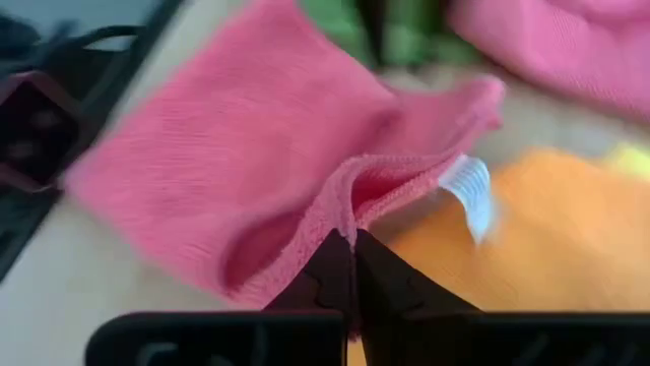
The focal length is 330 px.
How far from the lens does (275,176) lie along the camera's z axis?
0.550ft

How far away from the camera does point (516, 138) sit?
0.639ft

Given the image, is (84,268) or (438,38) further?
(438,38)

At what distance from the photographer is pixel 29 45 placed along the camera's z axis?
0.21 meters

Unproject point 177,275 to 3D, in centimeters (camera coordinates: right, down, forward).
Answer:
(-6.9, 4.2, 15.4)

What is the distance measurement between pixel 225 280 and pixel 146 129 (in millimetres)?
91

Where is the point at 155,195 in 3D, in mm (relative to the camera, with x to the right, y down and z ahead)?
(-82, 5, 160)

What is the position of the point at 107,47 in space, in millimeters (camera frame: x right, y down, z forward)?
(-140, -89, 211)

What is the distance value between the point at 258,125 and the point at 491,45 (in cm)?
15.2

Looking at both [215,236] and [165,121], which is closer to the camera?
[215,236]

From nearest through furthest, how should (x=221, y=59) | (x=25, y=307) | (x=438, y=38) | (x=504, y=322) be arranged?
(x=504, y=322) → (x=25, y=307) → (x=221, y=59) → (x=438, y=38)

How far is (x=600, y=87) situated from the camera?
199 millimetres

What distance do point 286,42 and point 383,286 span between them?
6.39 inches

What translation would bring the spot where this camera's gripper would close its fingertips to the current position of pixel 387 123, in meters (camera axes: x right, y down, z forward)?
(0.023, -0.050, 0.061)

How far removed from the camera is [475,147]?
191mm

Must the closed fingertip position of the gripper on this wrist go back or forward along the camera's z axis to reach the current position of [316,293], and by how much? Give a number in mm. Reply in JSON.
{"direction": "back", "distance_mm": 45}

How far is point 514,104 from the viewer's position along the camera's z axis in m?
0.21

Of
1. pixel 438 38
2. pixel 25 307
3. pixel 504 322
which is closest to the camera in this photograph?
pixel 504 322

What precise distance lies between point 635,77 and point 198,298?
10.82 inches

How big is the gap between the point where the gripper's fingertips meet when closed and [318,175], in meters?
0.06

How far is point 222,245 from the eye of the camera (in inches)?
5.81

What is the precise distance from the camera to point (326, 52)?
18.7cm

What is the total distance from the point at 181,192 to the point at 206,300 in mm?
53

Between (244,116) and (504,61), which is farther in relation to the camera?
(504,61)

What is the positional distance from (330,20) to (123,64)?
13.4cm

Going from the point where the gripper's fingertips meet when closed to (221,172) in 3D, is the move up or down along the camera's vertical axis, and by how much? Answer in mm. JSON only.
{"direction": "up", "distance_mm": 25}

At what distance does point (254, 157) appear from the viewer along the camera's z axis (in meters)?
0.17
